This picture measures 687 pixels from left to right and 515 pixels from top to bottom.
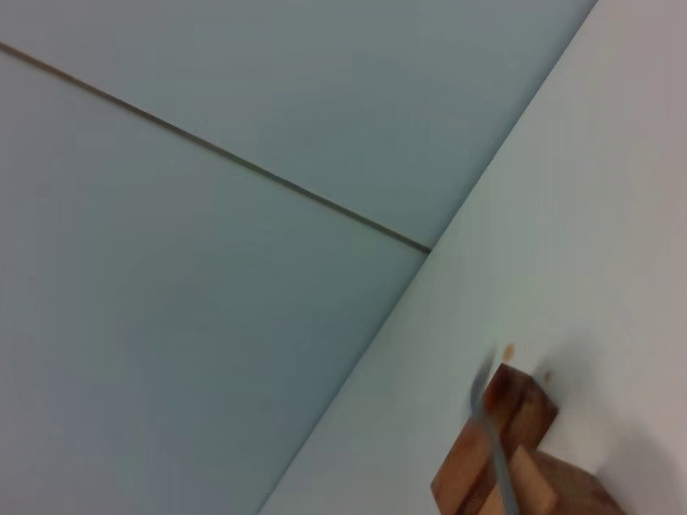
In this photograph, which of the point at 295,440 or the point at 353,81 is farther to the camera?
the point at 295,440

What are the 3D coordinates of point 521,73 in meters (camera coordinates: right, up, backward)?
(0.104, 0.108, -0.435)

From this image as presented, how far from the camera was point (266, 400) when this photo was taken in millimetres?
526

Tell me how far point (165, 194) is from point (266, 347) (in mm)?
126

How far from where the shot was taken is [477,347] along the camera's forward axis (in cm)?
36.1

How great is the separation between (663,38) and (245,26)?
0.694ft

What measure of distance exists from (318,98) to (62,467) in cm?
32.2

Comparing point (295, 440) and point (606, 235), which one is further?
point (295, 440)

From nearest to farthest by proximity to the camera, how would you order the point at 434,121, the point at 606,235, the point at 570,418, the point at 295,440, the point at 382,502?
the point at 570,418 → the point at 606,235 → the point at 382,502 → the point at 434,121 → the point at 295,440

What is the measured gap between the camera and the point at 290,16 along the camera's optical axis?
1.338ft

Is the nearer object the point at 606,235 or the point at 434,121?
the point at 606,235

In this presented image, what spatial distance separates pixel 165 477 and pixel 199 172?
0.790ft

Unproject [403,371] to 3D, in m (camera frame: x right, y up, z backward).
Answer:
(0.035, -0.067, -0.434)

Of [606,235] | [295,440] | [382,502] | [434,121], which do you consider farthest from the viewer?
[295,440]

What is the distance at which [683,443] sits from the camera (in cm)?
21.5

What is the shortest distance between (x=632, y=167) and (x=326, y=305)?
239 mm

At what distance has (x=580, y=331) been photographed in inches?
11.29

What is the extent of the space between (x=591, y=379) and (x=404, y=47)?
0.230 m

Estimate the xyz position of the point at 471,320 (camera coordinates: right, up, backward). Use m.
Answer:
(0.066, -0.032, -0.382)

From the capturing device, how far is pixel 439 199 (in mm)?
467

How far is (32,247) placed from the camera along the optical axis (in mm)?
455

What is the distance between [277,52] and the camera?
1.362 ft

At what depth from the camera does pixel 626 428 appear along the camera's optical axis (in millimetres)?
240
